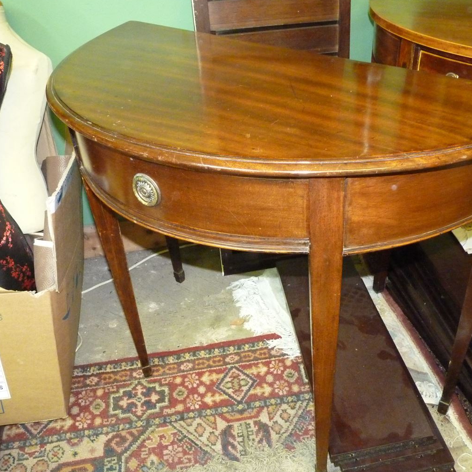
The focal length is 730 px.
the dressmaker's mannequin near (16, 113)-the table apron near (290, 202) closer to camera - the table apron
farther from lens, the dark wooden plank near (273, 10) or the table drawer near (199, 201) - the dark wooden plank
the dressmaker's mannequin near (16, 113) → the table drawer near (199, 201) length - 82.4 cm
